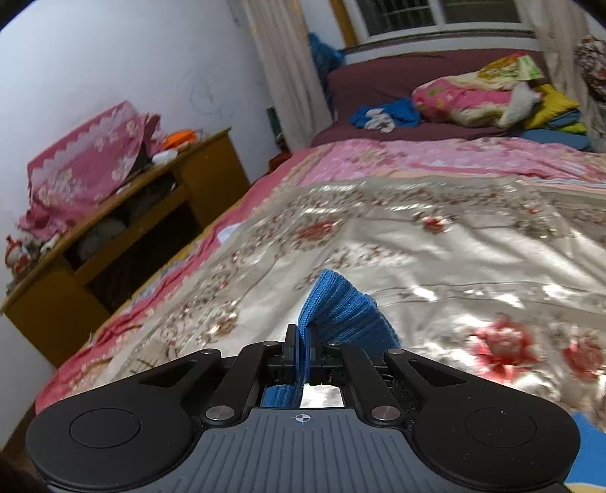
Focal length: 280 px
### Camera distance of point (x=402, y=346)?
Its depth is about 35 cm.

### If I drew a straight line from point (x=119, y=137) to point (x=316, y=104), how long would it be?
It comes to 141 cm.

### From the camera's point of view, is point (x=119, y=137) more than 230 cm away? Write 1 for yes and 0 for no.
0

